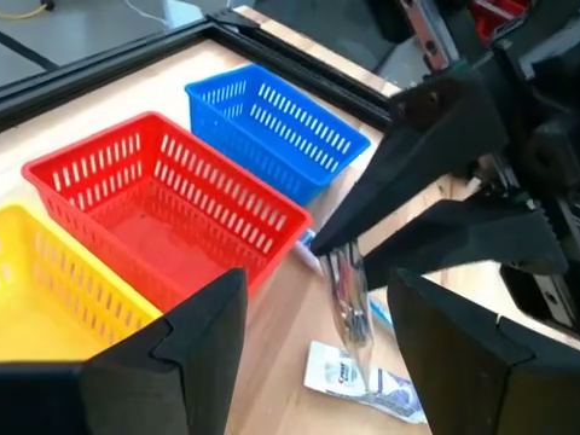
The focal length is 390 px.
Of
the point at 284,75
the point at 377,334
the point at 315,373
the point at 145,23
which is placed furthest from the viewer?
the point at 145,23

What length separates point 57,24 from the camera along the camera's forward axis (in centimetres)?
208.6

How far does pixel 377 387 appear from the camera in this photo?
250mm

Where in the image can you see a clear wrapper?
[349,291]

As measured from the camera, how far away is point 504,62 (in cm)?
13.4

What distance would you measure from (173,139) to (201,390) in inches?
10.20

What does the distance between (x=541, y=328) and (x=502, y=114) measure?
1.066ft

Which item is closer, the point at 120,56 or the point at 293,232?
the point at 293,232

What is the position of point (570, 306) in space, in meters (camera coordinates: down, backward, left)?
(0.038, -0.166, -0.120)

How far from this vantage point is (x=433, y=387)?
82 mm

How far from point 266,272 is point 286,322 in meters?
0.065

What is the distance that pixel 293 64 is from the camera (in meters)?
0.554

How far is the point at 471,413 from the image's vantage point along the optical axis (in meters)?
0.068

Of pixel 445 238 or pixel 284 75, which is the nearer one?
pixel 445 238

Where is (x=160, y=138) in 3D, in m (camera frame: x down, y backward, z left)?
(-0.062, -0.304, 0.101)

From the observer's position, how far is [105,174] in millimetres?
279

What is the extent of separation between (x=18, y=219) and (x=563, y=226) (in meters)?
0.259

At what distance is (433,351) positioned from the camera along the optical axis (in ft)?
0.265
